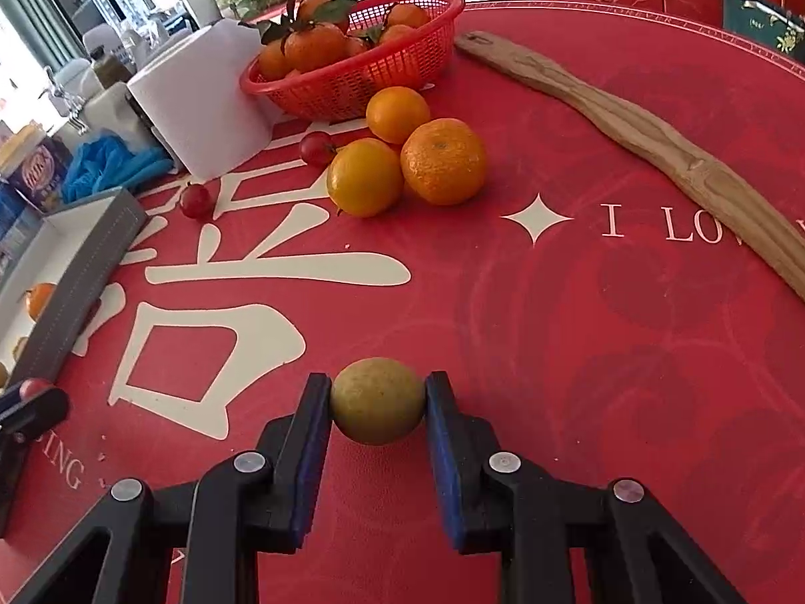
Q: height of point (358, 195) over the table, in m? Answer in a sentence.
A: It's 0.02m up.
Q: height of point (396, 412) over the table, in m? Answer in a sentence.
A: It's 0.03m up.
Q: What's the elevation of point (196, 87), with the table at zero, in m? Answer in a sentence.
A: It's 0.07m up.
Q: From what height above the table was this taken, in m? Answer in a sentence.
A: The camera is at 0.12m.
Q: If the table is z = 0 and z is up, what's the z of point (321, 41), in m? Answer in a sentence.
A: Its height is 0.06m.
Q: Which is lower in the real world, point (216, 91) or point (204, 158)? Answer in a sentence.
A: Point (204, 158) is lower.
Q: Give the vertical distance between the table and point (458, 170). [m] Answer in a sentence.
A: Its height is 0.02m.
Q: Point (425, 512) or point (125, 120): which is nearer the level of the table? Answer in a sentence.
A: It's point (425, 512).
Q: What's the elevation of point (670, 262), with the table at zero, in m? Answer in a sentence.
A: It's 0.00m up.
